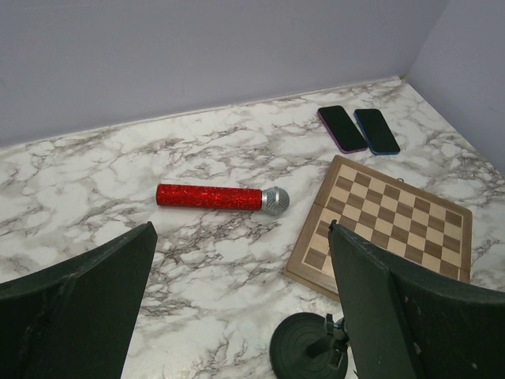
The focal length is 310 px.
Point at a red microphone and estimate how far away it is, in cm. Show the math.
Position in the image: (272, 200)
Endpoints: (156, 197), (289, 200)
Span in pixels = √((289 − 156)² + (200 − 197)²) = 133 px
Physical span ≈ 23.0 cm
Distance = focal length × physical span ÷ span in pixels = 310 × 23.0 ÷ 133 = 53.6 cm
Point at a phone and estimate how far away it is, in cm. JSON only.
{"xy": [349, 141], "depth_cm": 70.2}
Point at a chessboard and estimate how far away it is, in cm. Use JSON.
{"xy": [420, 227], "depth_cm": 56.6}
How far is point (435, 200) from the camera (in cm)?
60.9
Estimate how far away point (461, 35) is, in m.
0.752
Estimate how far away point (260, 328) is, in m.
0.456
